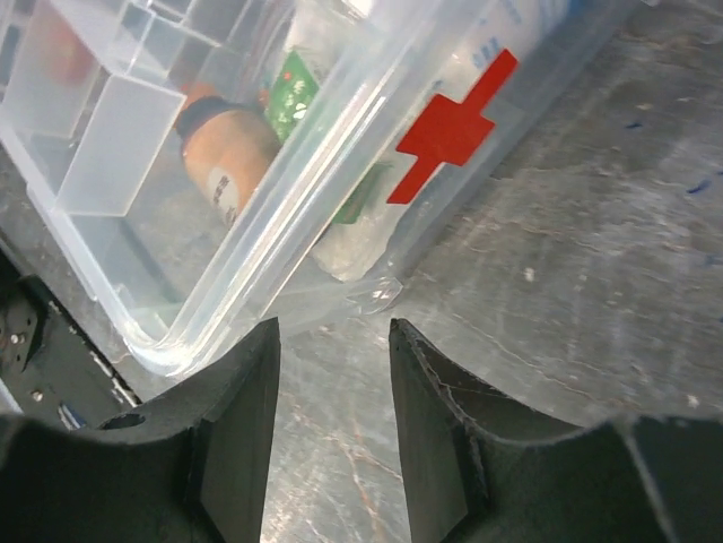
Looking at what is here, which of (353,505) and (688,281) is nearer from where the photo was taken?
(688,281)

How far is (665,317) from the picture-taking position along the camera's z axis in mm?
184

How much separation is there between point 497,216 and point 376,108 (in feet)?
0.391

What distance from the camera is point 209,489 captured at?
2.56 inches

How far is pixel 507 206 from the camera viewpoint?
210mm

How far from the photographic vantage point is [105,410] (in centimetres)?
36.5

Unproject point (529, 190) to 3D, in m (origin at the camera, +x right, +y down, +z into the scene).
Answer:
(0.069, -0.033, 0.206)

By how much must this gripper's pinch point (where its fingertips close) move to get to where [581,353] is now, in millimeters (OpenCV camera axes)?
(96, 16, 50)

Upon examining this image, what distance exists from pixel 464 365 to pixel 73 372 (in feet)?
1.062

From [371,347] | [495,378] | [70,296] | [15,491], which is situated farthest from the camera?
[70,296]

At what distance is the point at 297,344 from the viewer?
0.886 ft

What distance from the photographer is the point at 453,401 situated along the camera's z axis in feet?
0.277

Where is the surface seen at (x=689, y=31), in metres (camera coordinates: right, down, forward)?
(0.115, -0.085, 0.176)

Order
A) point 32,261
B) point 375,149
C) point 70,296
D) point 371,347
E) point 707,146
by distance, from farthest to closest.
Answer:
point 32,261 > point 70,296 > point 371,347 > point 707,146 > point 375,149

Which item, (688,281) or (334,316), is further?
(334,316)

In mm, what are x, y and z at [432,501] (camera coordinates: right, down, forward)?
(11, 37, 79)

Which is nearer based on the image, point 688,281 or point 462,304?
point 688,281

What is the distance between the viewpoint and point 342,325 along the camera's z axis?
25.5cm

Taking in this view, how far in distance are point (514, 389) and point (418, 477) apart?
0.432 ft

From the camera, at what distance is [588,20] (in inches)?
7.38

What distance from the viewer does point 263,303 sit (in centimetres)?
13.4

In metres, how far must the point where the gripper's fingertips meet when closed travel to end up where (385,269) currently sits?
0.085

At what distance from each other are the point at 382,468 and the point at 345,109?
19.5cm

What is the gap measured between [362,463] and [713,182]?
19.5 cm

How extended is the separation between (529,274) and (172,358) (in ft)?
0.474

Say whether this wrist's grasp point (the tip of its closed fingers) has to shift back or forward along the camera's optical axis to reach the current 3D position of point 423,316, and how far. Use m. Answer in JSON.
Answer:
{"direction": "forward", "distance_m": 0.083}

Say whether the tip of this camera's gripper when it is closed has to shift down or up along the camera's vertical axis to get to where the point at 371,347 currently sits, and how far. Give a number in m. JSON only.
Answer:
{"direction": "down", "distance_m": 0.021}
